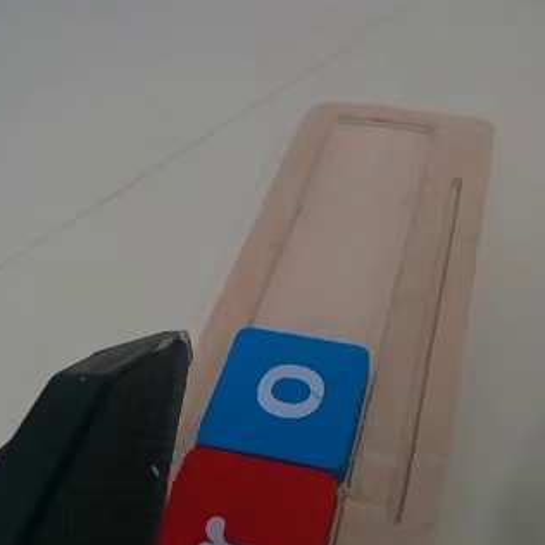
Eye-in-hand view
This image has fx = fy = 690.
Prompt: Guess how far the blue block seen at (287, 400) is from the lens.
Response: 13.8 centimeters

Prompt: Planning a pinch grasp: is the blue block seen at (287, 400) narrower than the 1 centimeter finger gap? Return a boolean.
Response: false

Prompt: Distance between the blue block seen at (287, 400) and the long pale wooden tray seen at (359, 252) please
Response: 6.1 centimeters

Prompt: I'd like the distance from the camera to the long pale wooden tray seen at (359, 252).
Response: 18.7 centimeters

